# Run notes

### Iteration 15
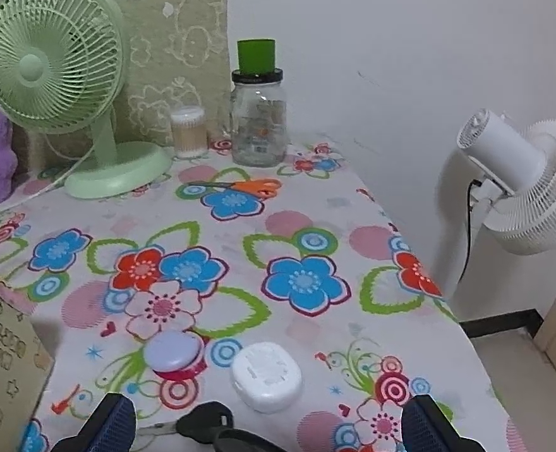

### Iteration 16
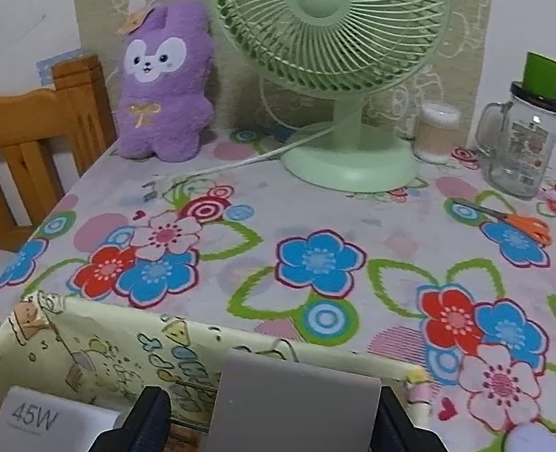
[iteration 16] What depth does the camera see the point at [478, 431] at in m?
That's 0.202 metres.
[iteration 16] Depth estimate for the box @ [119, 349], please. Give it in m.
I'd say 0.170 metres.
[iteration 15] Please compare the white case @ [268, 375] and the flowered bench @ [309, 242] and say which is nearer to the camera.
That's the white case.
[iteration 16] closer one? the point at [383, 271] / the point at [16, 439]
That would be the point at [16, 439].
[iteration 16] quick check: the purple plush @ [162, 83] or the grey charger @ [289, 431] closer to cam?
The grey charger, I think.
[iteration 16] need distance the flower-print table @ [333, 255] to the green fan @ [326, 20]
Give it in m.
About 0.206 metres, straight-line.
